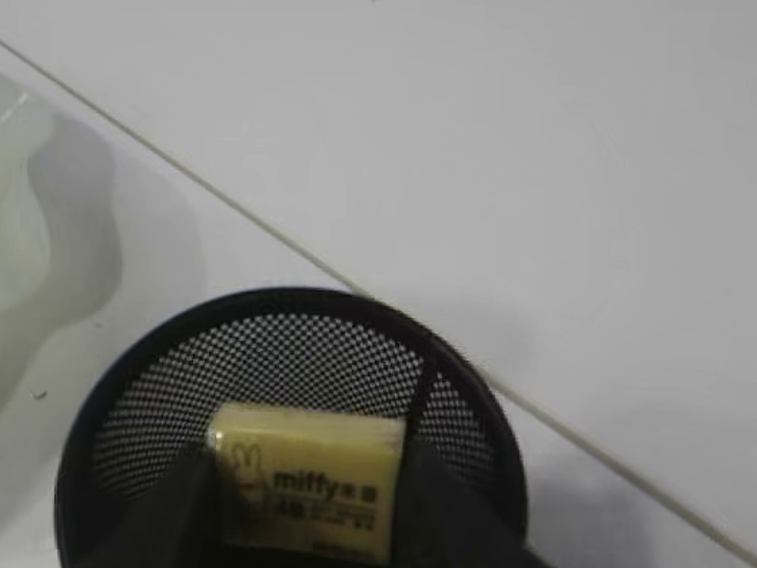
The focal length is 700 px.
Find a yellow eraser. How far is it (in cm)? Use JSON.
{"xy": [309, 481], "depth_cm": 11.2}
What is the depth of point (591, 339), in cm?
26.6
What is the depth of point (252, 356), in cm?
16.3
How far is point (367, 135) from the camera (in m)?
0.33
